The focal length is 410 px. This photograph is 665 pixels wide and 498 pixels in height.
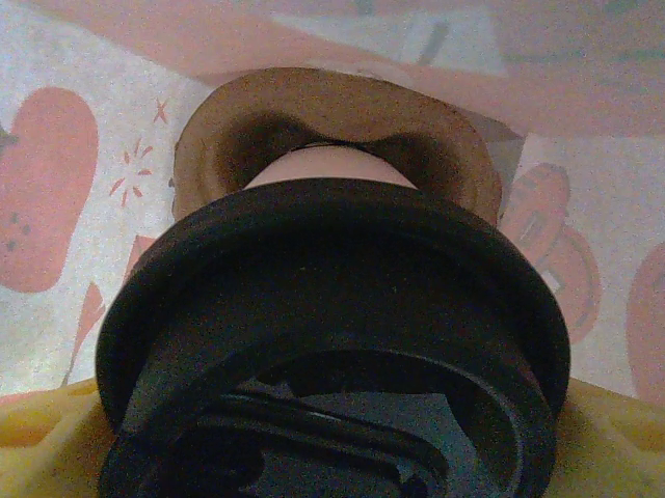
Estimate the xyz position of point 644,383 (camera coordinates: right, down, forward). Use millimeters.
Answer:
(158, 67, 203)

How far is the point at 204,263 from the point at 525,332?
0.196 feet

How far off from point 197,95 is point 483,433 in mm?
160

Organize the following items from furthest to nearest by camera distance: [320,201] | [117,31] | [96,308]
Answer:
[96,308] > [117,31] > [320,201]

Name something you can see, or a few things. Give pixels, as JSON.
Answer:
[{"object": "brown moulded carrier pocket", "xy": [260, 114]}]

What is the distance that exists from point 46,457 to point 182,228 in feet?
0.14

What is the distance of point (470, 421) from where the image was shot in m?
0.07

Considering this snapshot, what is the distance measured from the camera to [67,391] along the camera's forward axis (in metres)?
0.08

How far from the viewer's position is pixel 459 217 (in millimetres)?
68

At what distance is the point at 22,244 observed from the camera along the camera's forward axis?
19.0 centimetres

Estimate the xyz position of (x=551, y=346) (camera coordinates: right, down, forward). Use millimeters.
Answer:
(40, 17, 73)

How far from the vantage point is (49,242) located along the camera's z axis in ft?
0.62

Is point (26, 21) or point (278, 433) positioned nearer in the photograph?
point (278, 433)

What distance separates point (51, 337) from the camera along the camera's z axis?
205mm

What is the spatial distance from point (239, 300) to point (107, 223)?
155 mm

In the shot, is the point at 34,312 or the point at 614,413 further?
the point at 34,312

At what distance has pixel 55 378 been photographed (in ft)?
0.70

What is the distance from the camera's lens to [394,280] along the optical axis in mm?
62
